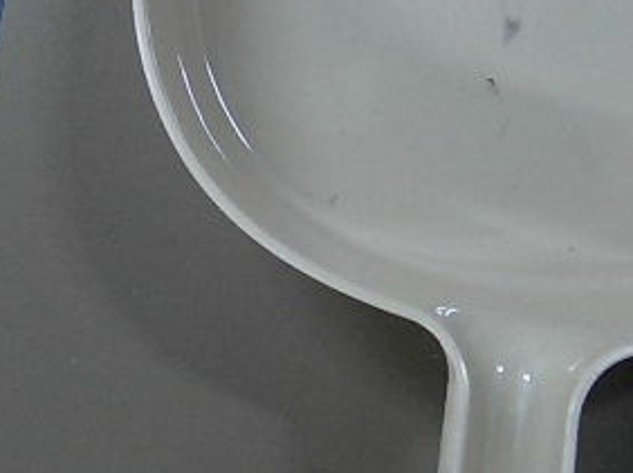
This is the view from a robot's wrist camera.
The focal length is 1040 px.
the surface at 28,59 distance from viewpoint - 12 inches
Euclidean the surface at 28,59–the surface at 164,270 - 3 inches
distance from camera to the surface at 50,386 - 12 inches
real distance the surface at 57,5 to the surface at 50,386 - 4 inches
